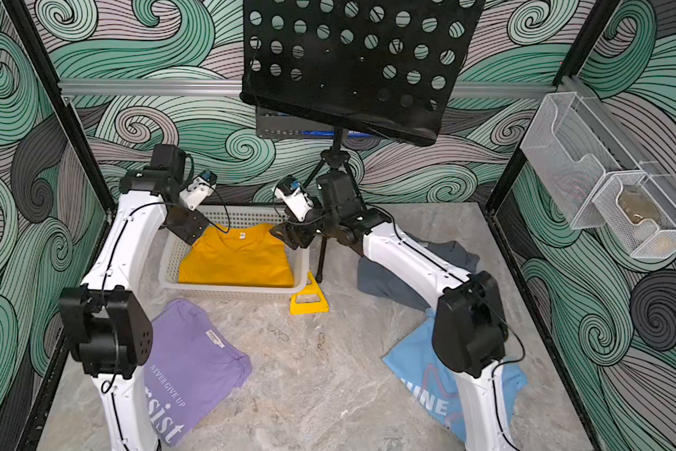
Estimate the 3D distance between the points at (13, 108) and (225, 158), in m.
0.50
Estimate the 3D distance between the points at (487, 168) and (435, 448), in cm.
78.4
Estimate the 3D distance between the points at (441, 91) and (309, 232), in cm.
35.6
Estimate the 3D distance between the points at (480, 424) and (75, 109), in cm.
111.1
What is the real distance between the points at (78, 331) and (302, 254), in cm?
56.8
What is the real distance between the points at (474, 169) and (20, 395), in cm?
128.2
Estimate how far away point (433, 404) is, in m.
0.85
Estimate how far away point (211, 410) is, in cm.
84.3
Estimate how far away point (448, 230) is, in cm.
119.0
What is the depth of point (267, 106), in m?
0.82
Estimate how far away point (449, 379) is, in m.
0.88
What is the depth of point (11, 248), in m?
0.84
